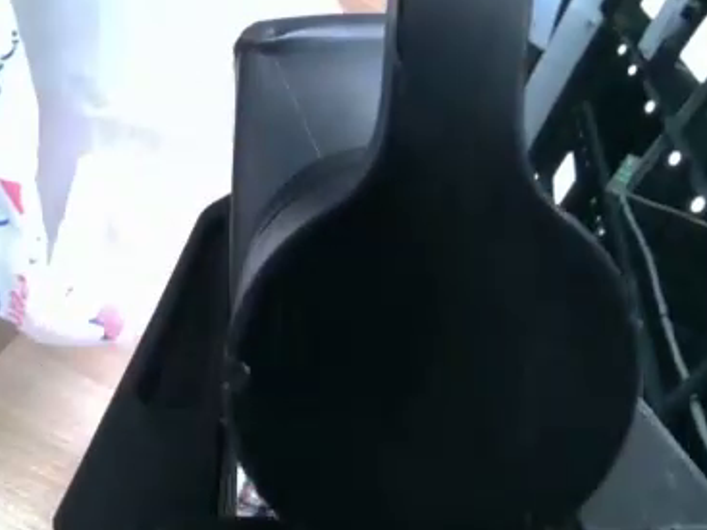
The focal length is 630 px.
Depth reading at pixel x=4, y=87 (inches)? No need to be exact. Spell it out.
eleven inches

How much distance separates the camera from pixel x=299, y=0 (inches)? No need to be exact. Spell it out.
fourteen inches

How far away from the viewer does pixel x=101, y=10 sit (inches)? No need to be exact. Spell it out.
sixteen inches

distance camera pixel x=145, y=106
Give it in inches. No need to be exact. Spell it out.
eighteen inches

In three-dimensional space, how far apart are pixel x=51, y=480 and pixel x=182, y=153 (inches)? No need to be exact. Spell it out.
eleven inches

